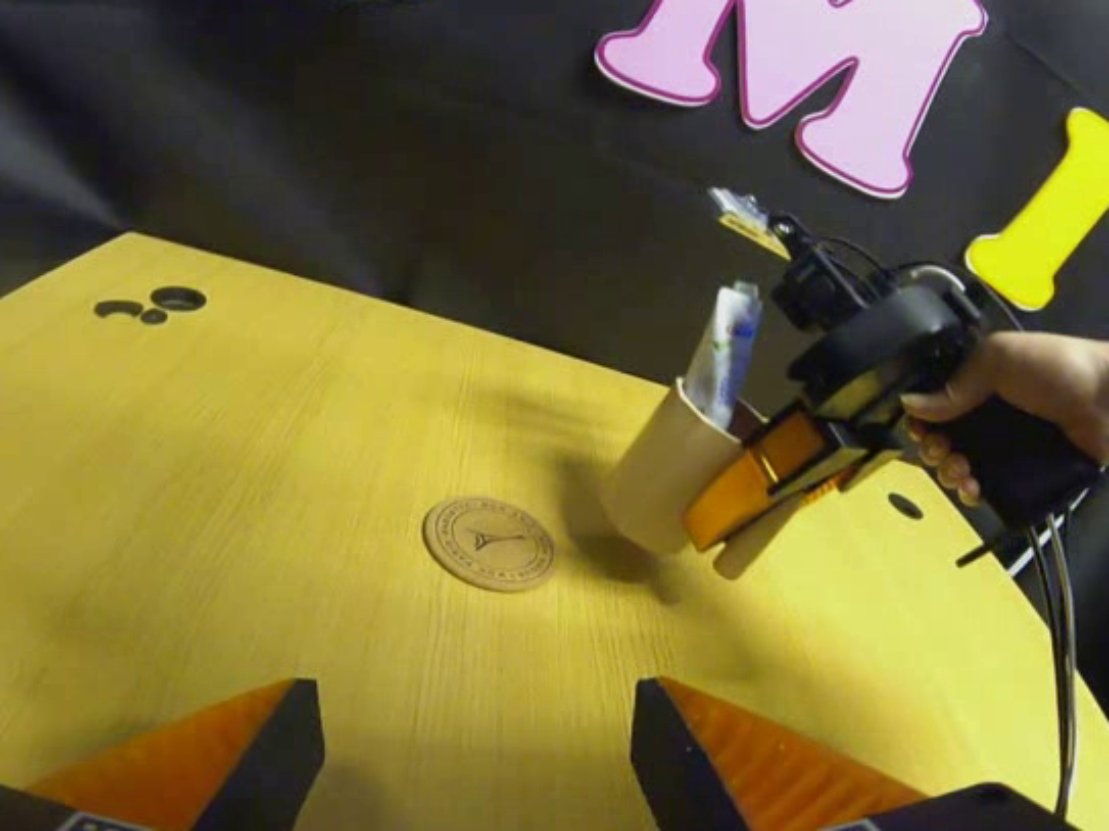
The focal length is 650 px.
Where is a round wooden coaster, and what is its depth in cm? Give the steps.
Pixel: (491, 542)
Endpoints: (421, 527), (554, 560)
Size in pixels = sqrt((554 - 421)**2 + (560 - 527)**2) = 137 px
Real size ~ 9.0 cm
Depth = focal length * real size / size in pixels = 650 * 9.0 / 137 = 42.7 cm
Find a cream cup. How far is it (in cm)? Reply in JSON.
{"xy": [656, 476], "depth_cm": 38.6}
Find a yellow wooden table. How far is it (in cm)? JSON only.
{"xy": [103, 574], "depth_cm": 28.6}
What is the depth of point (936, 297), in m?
0.256
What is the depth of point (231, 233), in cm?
61.7
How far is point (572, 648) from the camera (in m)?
0.347
